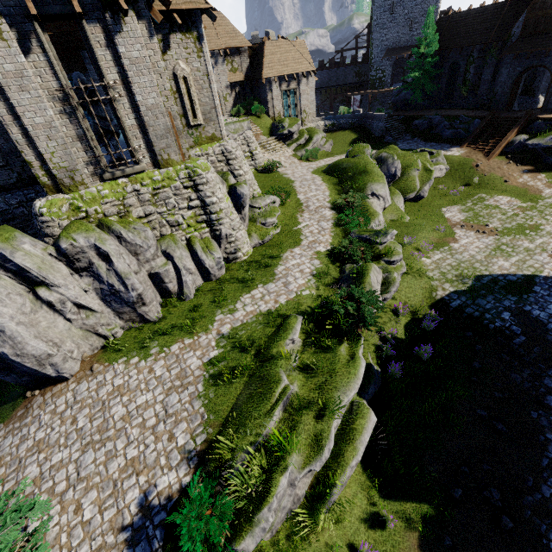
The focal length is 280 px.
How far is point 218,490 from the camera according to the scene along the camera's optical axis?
6.98 meters

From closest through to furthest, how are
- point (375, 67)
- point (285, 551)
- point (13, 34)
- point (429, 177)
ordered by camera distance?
1. point (285, 551)
2. point (13, 34)
3. point (429, 177)
4. point (375, 67)

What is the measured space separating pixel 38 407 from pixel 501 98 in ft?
141

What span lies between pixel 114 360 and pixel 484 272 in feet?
60.3

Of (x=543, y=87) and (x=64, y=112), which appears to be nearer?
(x=64, y=112)

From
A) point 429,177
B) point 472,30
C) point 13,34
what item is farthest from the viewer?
point 472,30

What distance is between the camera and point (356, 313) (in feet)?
33.4

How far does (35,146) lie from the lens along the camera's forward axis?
1005cm

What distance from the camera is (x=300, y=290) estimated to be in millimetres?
12531

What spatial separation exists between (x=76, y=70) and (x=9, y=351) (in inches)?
1388

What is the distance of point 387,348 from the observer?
1111cm

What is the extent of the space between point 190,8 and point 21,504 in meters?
18.2

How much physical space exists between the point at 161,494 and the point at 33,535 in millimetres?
2602

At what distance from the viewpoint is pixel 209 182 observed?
13.1 meters

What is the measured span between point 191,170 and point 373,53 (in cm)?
5284

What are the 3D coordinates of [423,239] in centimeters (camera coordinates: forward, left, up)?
(1786, -952, 237)

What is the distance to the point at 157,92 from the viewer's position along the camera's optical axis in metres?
11.1

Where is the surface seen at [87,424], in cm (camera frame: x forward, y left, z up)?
(916, 626, -494)

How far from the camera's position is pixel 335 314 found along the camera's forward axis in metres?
10.9

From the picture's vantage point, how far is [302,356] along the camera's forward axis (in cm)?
975

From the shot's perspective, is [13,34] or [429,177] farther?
[429,177]

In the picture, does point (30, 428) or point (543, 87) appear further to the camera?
point (543, 87)

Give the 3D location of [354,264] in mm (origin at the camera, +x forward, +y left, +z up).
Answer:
(14492, -4099, 611)
